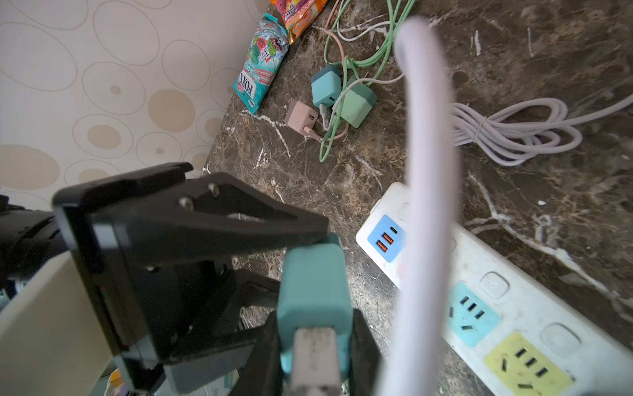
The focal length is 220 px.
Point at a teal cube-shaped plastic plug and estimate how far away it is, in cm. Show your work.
Pixel: (326, 80)
Edge pixels: (311, 86), (341, 85)
Apparent span = √((341 − 311)² + (86 − 85)²) = 30 px
Physical span ≈ 4.6 cm
Distance = focal length × physical span ÷ apparent span = 220 × 4.6 ÷ 30 = 33.7 cm
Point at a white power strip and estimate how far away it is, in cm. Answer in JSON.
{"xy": [532, 348], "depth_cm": 15.1}
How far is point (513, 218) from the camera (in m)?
0.19
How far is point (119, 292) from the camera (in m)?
0.09
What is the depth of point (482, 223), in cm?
20.3
